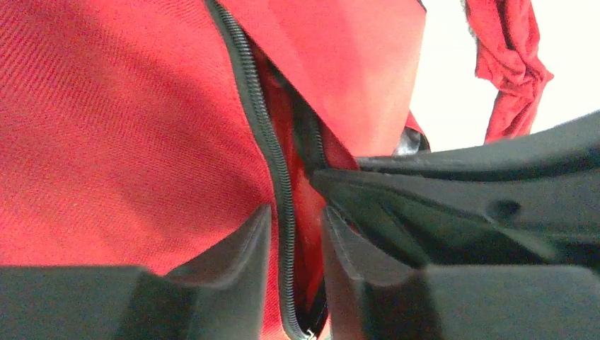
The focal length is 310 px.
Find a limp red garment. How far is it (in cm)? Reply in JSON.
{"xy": [509, 64], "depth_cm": 41.6}
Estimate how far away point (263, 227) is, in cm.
11.5
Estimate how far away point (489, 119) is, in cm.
46.7
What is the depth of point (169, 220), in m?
0.130
